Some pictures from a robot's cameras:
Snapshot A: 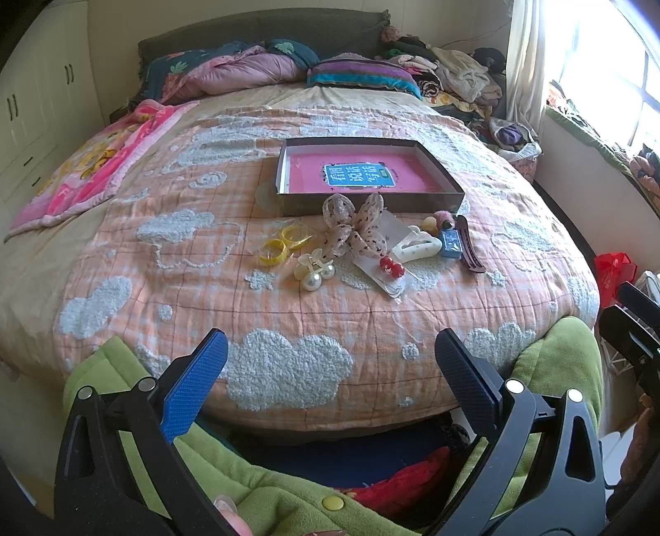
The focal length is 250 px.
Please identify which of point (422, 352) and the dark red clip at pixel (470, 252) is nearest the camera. Point (422, 352).
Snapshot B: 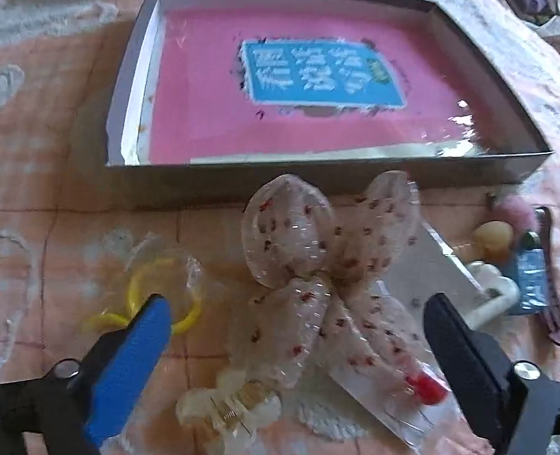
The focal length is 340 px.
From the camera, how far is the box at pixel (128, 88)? Roughly 7.3 inches.
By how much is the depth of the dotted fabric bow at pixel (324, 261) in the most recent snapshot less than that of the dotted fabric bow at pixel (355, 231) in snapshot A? 6.9 inches.
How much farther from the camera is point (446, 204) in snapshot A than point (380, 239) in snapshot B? 9.1 inches.
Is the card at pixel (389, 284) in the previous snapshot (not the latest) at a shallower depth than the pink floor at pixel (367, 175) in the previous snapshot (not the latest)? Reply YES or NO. YES.
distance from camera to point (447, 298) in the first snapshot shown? Roughly 11.5 inches.
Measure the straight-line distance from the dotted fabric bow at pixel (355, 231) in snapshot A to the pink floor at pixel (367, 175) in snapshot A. Roughly 6.9 inches.
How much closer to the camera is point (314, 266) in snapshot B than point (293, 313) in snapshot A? 4.8 inches.
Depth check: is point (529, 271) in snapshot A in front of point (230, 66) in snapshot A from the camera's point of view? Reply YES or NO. YES.
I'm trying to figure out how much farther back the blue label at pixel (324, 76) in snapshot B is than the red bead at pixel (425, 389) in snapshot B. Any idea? Roughly 3.9 inches.
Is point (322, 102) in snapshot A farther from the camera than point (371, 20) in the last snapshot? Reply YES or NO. YES.
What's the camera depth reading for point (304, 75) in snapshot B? Roughly 9.5 inches.
